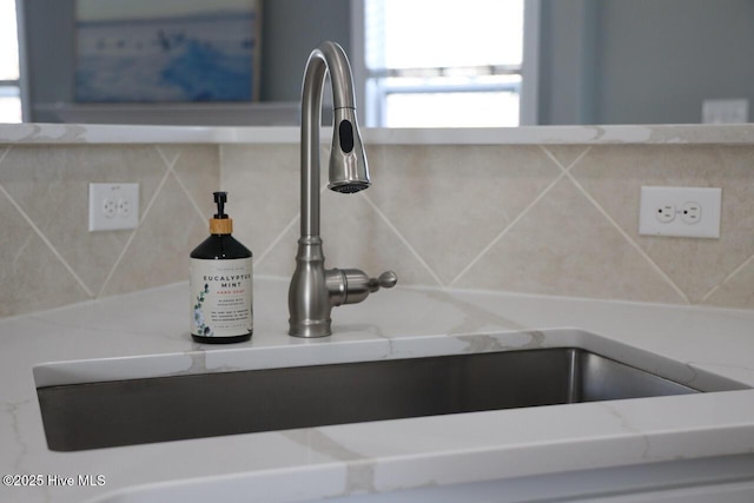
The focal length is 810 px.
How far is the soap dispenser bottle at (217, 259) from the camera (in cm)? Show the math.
Opposite edges: (220, 191), (221, 343)
Real size ≈ 18.6 cm
Apparent size = √((221 - 220)² + (343 - 191)²) = 152 px
Depth = focal length × real size / apparent size = 810 × 18.6 / 152 = 99.1 cm
